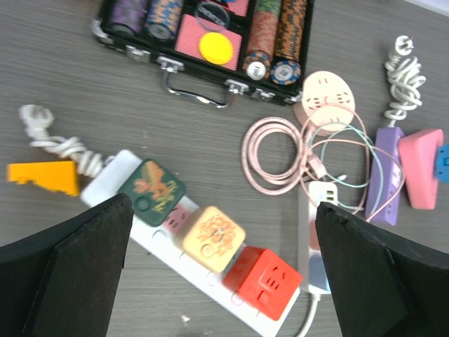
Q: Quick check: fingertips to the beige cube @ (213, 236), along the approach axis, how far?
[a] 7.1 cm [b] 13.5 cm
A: a
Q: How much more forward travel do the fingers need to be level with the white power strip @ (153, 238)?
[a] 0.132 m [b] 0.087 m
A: b
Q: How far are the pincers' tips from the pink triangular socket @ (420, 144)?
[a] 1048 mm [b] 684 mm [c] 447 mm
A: c
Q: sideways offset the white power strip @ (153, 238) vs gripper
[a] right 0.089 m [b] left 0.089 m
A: b
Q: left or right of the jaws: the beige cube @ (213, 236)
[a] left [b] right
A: a
